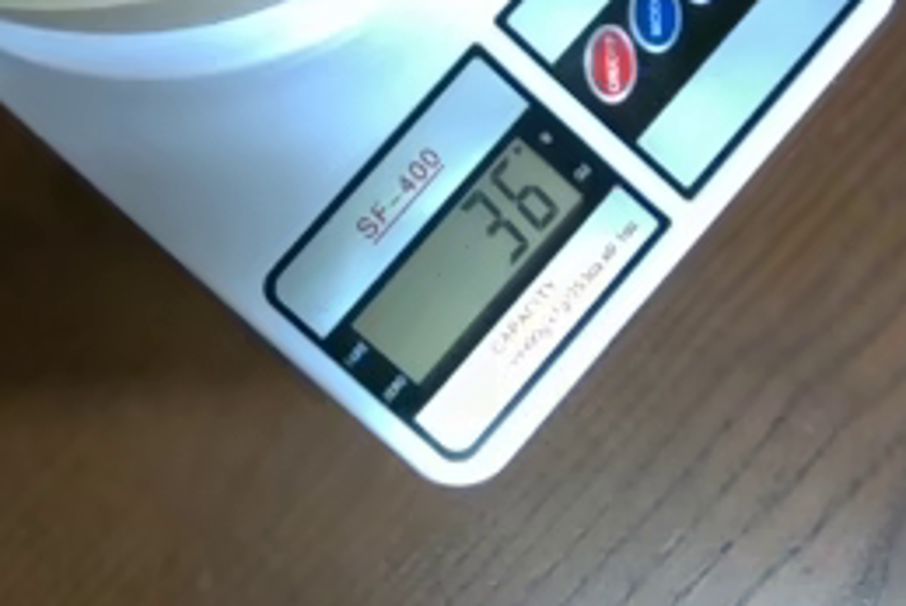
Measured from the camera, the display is 23.8 cm away.
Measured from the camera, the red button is 24.2 cm away.
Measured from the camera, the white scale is 23.7 cm away.
